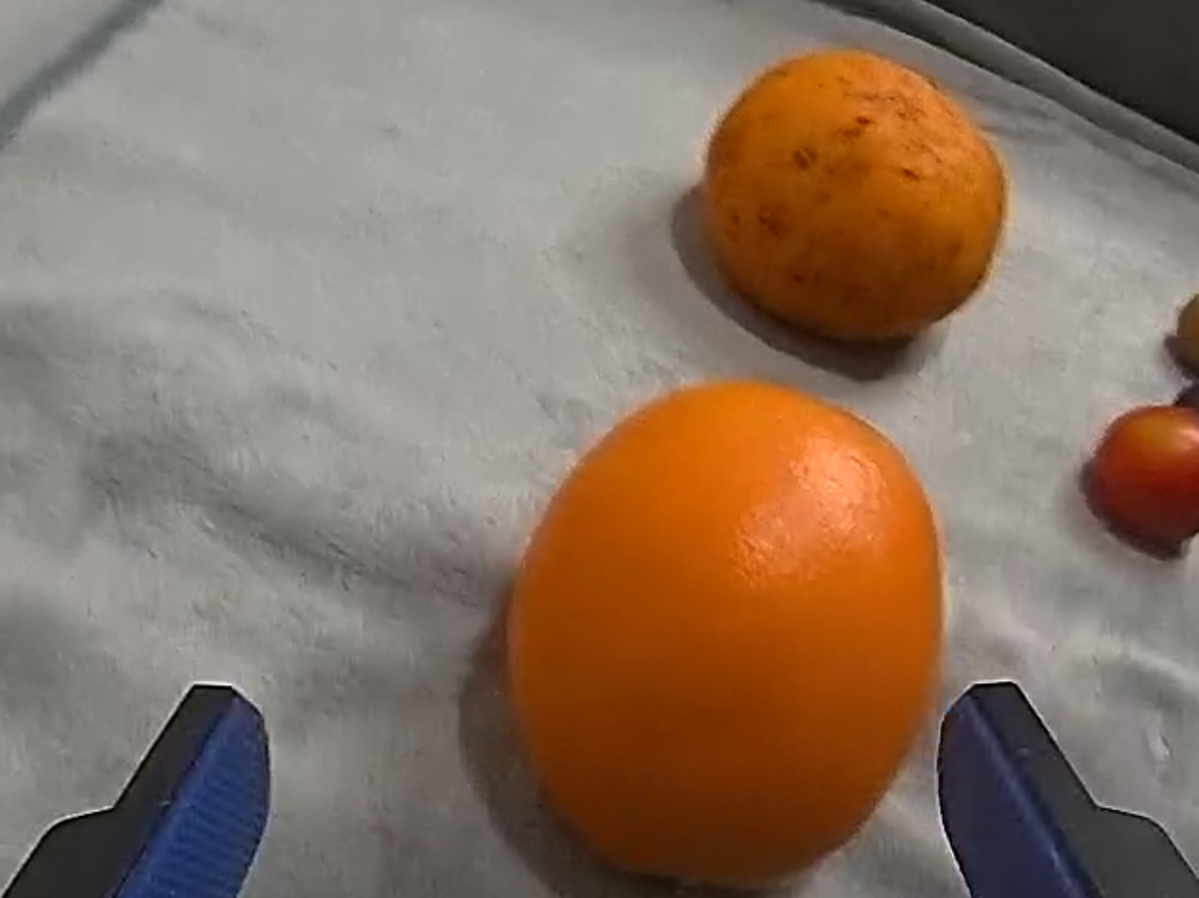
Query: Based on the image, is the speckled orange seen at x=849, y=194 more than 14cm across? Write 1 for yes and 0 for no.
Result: 0
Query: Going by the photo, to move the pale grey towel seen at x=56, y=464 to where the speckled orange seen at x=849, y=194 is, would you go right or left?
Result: Right.
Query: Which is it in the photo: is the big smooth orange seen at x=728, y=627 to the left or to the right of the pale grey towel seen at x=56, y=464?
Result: Right.
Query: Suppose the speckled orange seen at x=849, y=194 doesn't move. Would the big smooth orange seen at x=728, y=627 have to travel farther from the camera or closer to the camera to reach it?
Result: Farther.
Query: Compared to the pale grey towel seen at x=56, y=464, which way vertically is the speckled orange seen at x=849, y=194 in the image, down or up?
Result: Up.
